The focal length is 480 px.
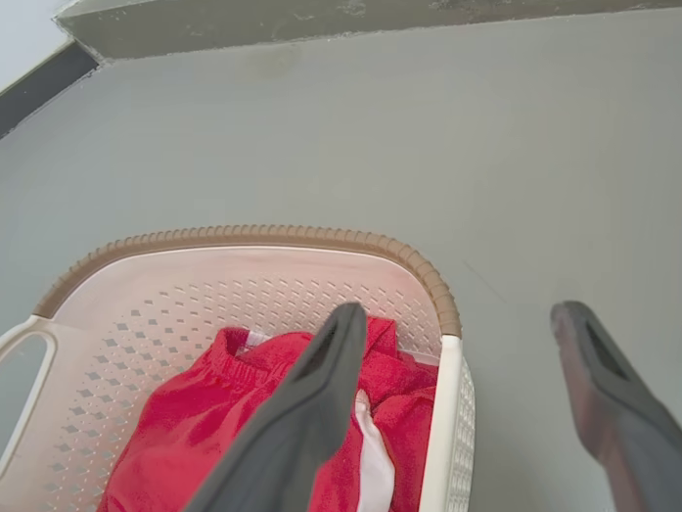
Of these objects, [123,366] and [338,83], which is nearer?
[123,366]

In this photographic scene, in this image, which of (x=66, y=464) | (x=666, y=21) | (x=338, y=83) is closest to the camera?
(x=66, y=464)

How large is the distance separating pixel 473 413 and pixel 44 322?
0.28 metres

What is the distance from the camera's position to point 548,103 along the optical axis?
446mm

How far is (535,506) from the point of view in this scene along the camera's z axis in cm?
28.5

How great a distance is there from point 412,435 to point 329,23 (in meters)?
0.51

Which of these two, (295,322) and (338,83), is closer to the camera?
(295,322)

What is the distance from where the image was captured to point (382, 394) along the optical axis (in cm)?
32.1

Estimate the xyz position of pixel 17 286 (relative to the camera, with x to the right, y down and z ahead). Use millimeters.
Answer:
(-372, 37, 646)

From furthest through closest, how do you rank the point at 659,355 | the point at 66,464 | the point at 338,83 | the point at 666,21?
the point at 338,83, the point at 666,21, the point at 66,464, the point at 659,355

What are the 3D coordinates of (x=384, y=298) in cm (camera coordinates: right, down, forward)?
(2.9, 2.7, 30.5)

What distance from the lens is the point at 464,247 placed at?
409 millimetres

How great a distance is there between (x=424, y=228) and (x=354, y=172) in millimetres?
112

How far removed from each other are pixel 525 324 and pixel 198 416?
0.24m

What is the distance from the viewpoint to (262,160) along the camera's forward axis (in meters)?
0.58

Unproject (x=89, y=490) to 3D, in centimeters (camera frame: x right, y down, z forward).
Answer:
(-16.7, 16.0, 35.7)

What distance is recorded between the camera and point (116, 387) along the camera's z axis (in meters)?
0.38

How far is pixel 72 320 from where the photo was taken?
0.36 meters

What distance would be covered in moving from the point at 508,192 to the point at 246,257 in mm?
235

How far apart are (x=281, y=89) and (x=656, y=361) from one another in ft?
1.72

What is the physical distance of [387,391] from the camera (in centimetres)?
32.0

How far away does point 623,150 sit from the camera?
0.39 meters

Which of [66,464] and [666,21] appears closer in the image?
[66,464]
